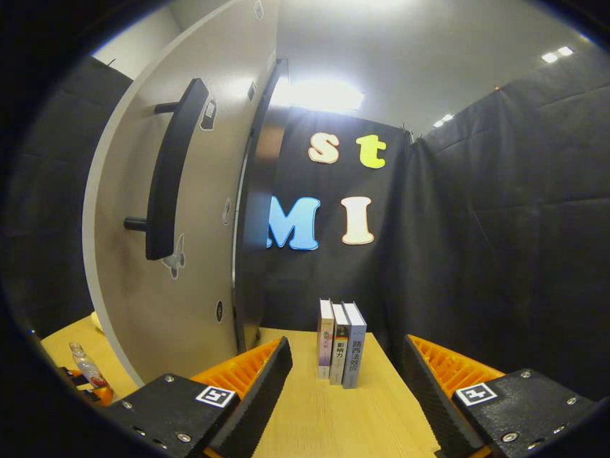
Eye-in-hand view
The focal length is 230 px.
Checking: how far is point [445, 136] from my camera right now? 0.934 m
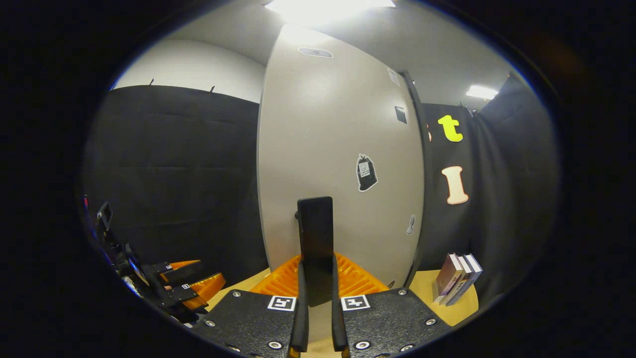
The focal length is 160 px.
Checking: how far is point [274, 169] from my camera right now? 0.142 m
